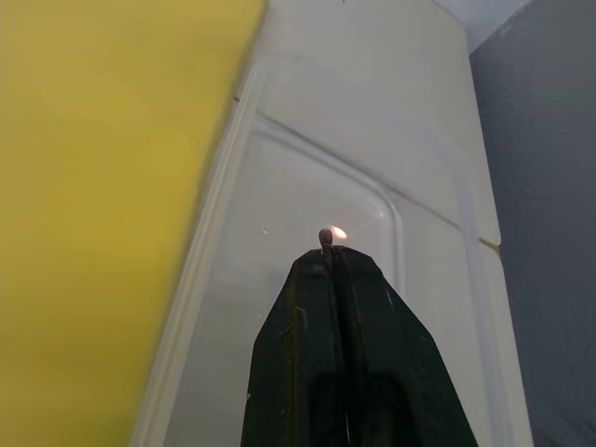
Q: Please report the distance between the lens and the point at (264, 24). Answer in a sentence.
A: The camera is 0.235 metres from the point at (264, 24).
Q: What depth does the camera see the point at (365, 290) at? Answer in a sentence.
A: I'd say 0.071 metres.
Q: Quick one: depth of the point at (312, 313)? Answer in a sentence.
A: That's 0.067 metres.
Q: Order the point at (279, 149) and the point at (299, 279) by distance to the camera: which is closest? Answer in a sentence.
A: The nearer one is the point at (299, 279).
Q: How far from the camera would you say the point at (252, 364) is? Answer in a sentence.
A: I'd say 0.063 metres.
